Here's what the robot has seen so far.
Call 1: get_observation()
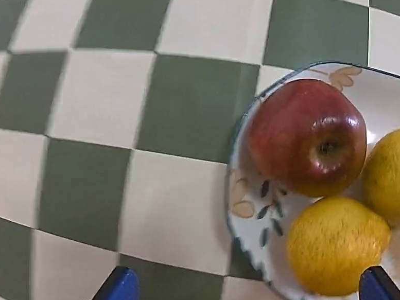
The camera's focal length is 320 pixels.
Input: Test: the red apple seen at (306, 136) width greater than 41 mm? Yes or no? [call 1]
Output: Yes.
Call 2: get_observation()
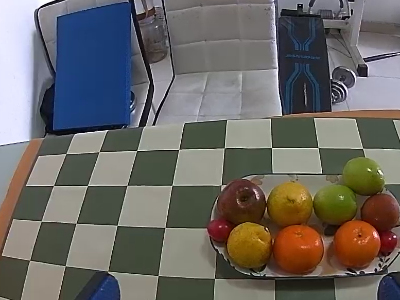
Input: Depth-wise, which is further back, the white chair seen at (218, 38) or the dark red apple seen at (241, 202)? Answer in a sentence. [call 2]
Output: The white chair is deeper.
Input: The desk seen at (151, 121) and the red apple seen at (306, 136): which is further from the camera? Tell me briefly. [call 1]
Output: The desk, I'd say.
